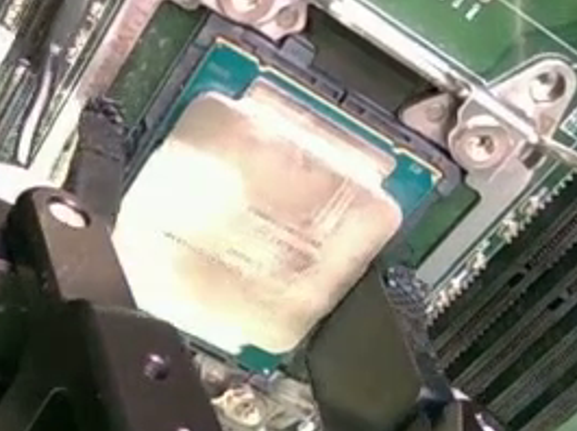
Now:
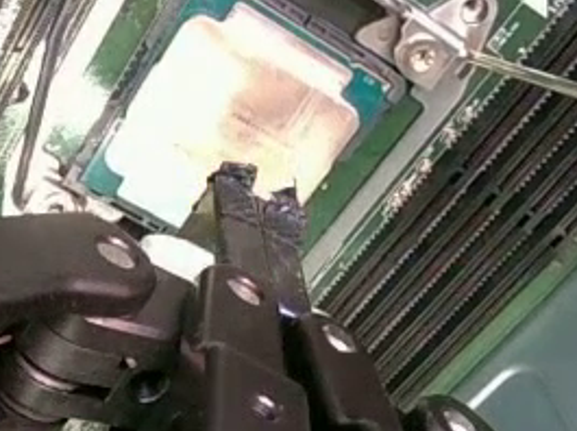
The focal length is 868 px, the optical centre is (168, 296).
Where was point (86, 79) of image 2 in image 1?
hidden
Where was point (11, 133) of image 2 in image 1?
out of view
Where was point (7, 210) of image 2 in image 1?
out of view
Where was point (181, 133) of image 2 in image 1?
[187, 228]
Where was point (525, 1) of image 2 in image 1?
out of view
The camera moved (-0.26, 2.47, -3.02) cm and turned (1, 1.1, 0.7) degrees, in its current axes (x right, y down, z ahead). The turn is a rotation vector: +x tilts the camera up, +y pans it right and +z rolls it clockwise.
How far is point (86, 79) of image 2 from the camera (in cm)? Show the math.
Match in image 1: hidden, so can't triangulate
Estimated depth ~ 18.1 cm
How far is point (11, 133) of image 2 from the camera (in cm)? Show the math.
Match in image 1: out of view, so can't triangulate
Estimated depth ~ 18.8 cm
